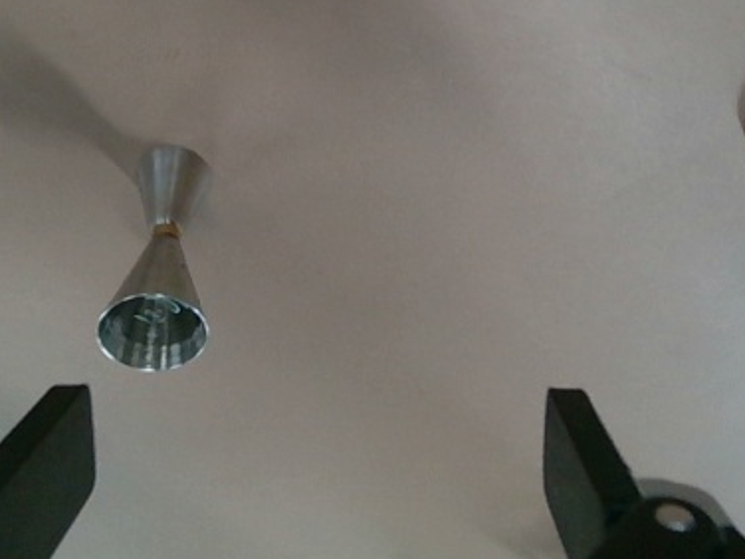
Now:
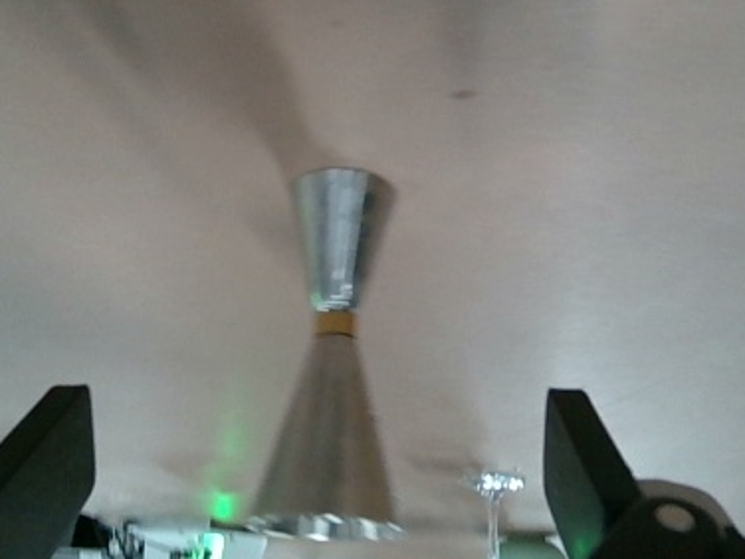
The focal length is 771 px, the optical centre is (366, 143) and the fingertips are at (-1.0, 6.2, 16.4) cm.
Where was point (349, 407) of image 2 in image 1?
[185, 282]
